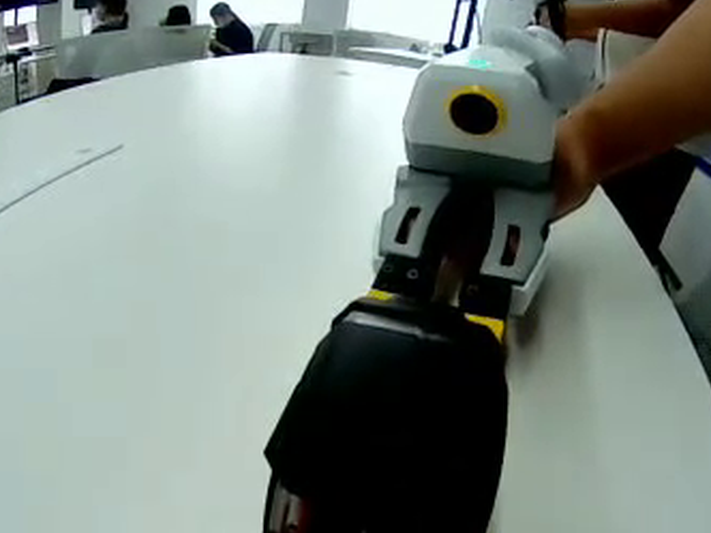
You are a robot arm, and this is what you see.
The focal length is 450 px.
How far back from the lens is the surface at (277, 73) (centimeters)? 110.2 cm
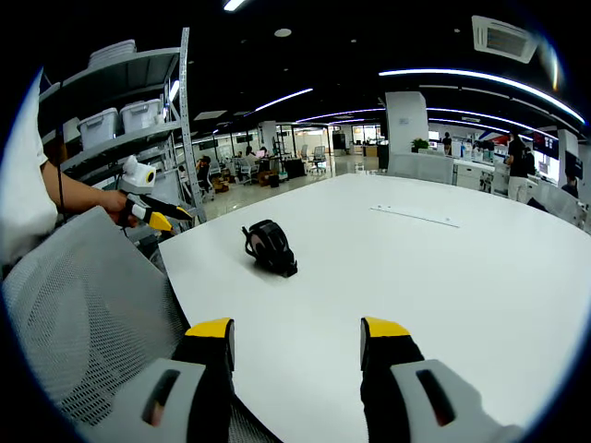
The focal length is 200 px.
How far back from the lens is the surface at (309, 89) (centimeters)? 393.8 cm
